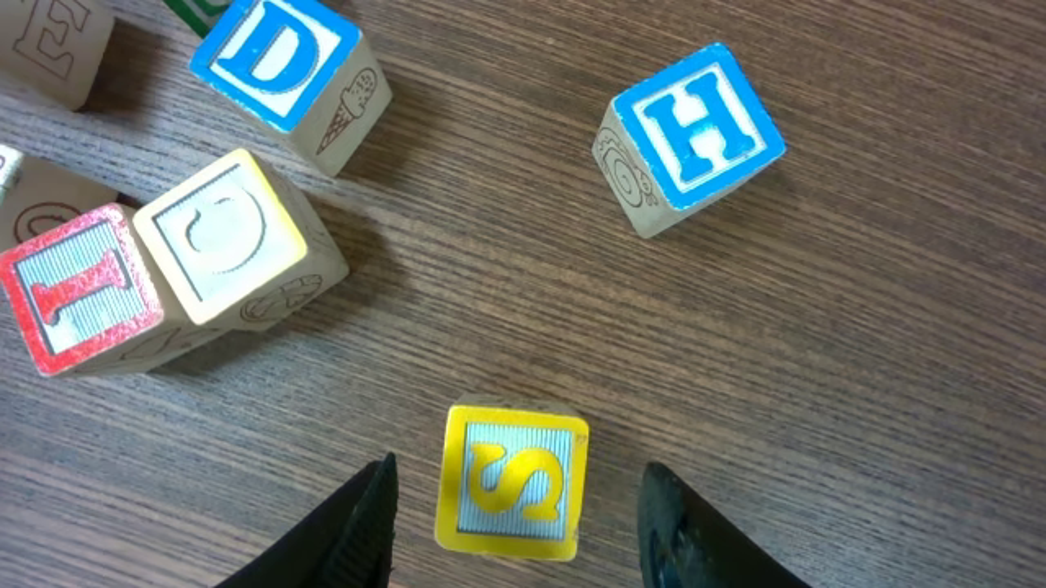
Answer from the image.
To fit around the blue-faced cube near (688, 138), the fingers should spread 4 centimetres.
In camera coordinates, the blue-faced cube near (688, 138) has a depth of 12 centimetres.
